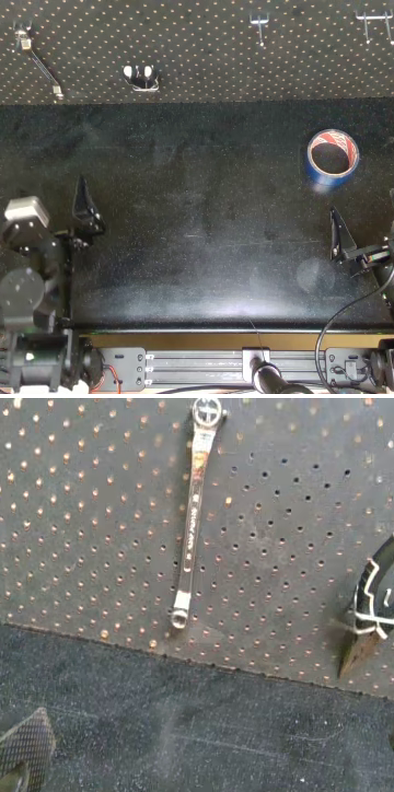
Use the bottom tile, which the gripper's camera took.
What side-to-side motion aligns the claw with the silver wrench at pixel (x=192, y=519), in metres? left 0.032 metres
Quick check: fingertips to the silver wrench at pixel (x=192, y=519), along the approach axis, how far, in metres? 0.219 metres
